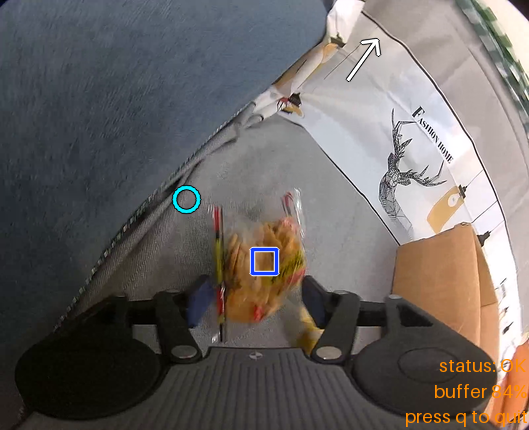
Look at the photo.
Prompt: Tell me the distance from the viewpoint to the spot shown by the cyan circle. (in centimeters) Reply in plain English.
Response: It's 19.1 centimetres away.

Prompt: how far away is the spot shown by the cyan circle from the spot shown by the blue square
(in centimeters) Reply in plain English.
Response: ~8.3 centimetres

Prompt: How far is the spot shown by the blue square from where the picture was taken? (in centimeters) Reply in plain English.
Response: Maybe 15.7 centimetres.

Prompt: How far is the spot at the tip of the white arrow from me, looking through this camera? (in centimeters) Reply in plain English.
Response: About 30.0 centimetres.

